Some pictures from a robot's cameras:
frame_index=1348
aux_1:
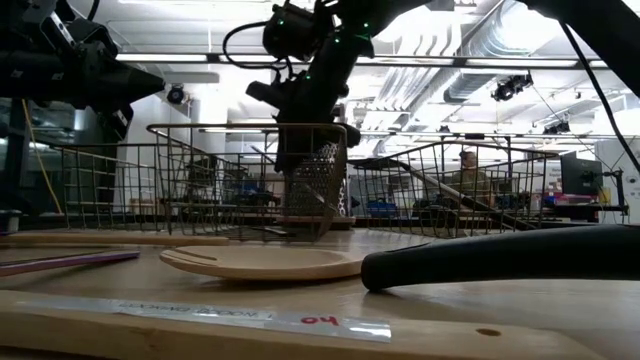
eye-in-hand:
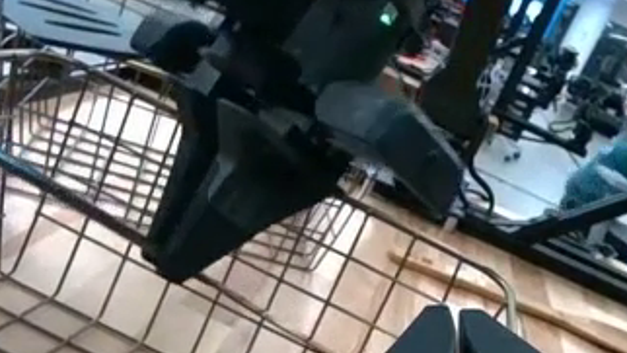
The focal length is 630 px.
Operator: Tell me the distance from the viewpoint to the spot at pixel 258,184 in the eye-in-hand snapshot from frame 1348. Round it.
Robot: Roughly 27 centimeters.
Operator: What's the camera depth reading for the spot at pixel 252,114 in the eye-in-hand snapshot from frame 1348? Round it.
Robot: The depth is 26 centimeters.
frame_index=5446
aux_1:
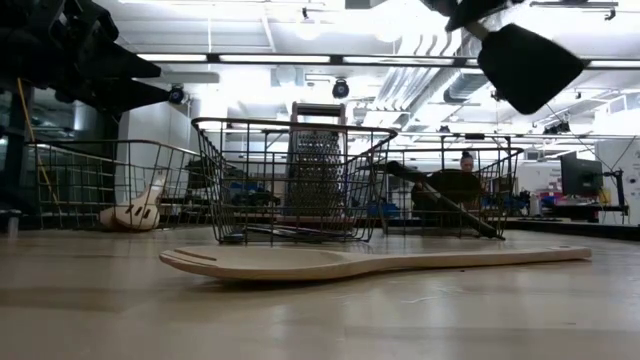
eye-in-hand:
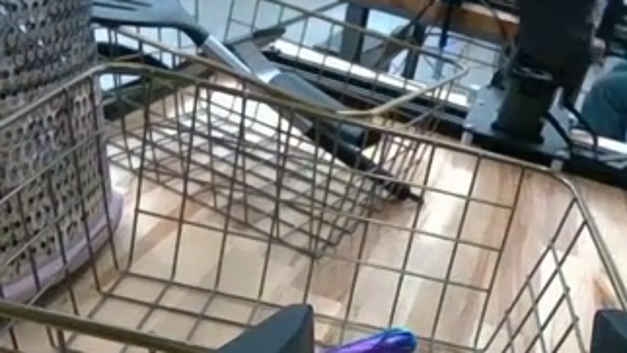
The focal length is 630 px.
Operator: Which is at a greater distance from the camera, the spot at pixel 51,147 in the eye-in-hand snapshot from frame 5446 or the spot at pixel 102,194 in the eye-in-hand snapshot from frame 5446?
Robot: The farther one is the spot at pixel 102,194 in the eye-in-hand snapshot from frame 5446.
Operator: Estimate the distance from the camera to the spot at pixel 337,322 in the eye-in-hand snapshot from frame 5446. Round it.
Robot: About 40 centimeters.
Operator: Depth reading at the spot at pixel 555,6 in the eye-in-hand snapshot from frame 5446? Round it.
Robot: About 65 centimeters from the camera.
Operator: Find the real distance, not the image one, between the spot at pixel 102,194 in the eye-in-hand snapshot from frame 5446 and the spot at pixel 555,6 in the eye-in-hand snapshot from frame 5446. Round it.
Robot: It's about 49 centimeters.
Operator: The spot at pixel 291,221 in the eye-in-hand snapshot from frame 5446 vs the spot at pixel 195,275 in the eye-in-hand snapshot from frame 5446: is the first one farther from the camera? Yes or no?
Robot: Yes.
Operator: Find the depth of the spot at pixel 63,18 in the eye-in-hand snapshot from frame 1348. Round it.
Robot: 45 centimeters, roughly.
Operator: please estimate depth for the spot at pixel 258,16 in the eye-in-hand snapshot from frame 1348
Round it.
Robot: Close to 25 centimeters.
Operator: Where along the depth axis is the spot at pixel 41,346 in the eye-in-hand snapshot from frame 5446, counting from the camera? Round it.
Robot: About 35 centimeters from the camera.
